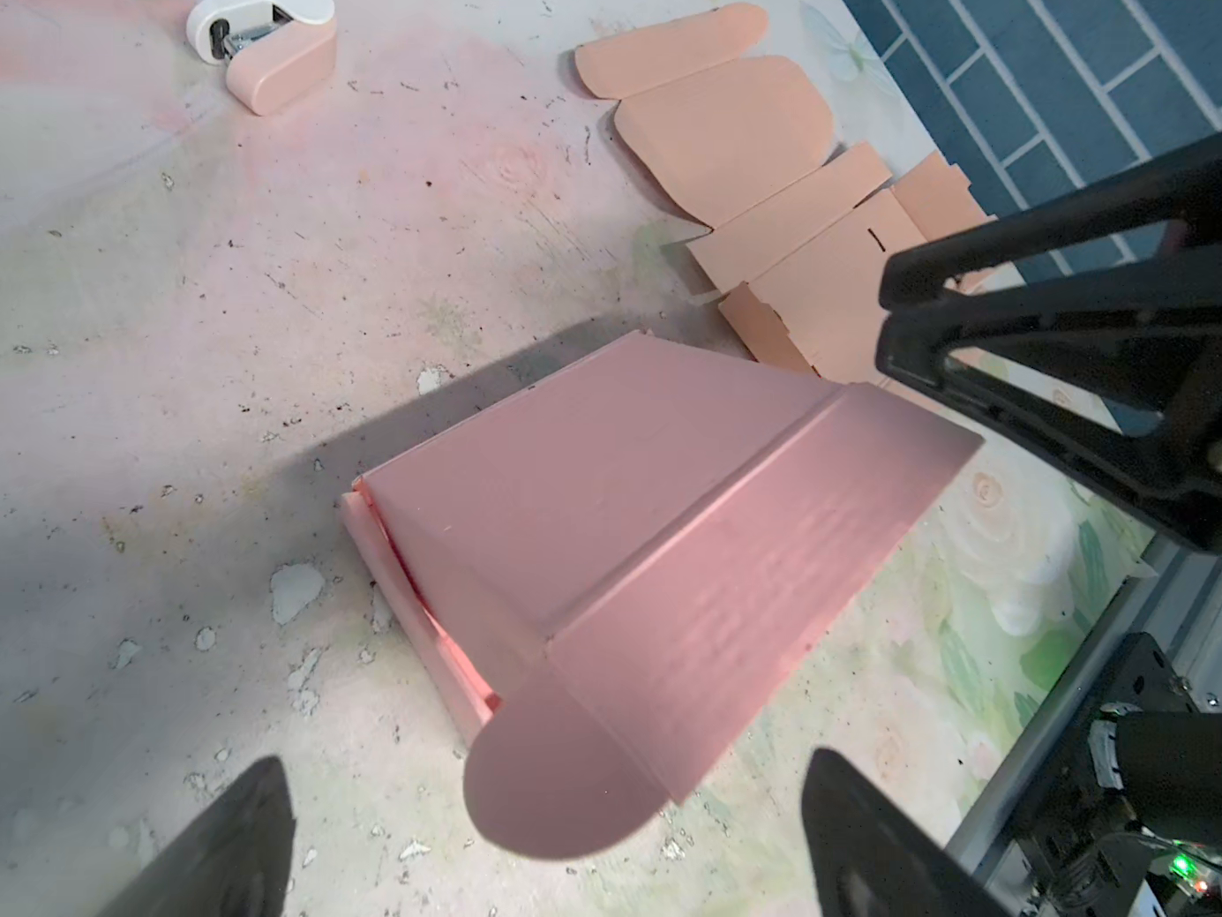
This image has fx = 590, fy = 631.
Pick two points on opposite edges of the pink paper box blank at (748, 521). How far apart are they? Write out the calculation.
True span ≈ 19.5 cm
Edges: (438, 685), (942, 419)
Span in pixels = √((942 − 438)² + (685 − 419)²) = 570 px
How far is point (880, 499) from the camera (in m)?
0.165
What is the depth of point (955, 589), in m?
0.366
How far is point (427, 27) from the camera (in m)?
0.351
